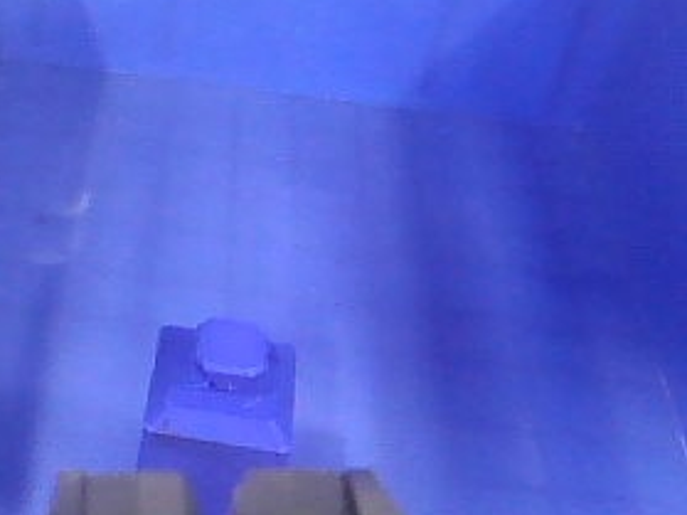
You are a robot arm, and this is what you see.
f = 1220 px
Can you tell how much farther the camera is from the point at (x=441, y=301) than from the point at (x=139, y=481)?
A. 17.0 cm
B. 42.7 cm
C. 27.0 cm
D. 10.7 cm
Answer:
B
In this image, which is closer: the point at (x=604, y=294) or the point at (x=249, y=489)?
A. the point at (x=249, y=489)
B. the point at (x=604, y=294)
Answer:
A
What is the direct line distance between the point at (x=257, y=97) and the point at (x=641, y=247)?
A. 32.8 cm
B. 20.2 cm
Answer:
B
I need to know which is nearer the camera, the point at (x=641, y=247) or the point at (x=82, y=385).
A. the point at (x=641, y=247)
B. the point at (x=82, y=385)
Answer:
B
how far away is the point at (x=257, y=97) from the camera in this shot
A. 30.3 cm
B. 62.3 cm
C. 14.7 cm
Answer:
B
